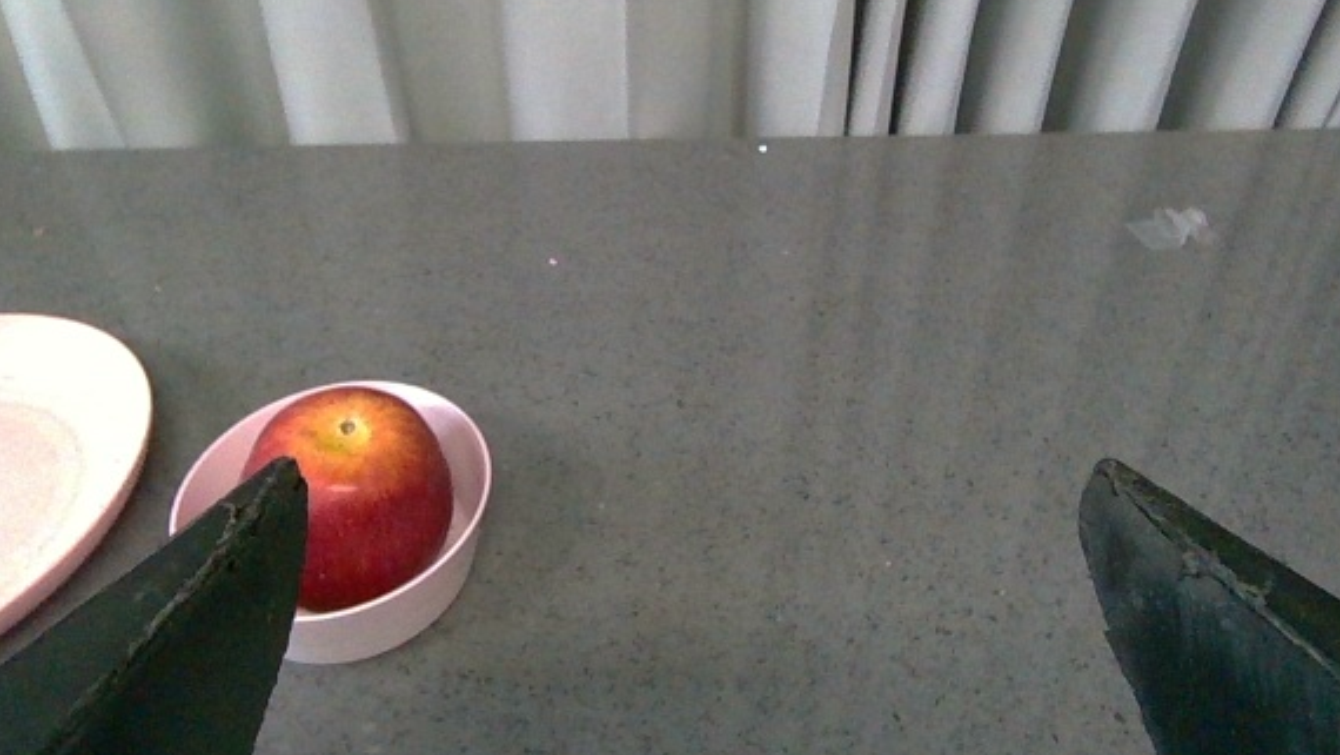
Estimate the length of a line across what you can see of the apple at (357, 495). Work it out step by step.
Actual span: about 7.9 cm
Edge pixels: (313, 391), (396, 585)
Span in pixels = sqrt((396 - 313)^2 + (585 - 391)^2) = 211 px
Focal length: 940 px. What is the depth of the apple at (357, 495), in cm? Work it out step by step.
Depth = focal length * actual span / span in pixels = 940 * 7.9 / 211 = 35.2 cm
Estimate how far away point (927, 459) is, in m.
0.427
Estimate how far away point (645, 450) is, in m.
0.432
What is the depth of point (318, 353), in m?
0.495
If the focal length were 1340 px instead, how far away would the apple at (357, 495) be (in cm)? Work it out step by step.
Depth = focal length * actual span / span in pixels = 1340 * 7.9 / 211 = 50.2 cm
